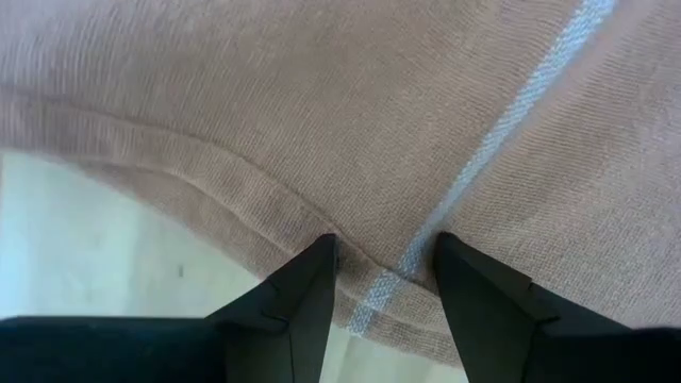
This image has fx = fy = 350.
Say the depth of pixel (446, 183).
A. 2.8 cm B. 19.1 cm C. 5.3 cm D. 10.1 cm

D

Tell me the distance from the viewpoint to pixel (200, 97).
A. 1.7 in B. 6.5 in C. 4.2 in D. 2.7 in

C

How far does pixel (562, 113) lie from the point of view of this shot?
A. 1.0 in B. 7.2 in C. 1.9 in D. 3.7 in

D

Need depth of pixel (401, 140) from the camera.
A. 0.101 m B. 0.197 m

A

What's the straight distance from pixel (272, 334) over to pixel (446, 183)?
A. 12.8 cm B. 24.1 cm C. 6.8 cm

C

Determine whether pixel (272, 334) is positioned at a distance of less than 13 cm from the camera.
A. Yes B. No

A

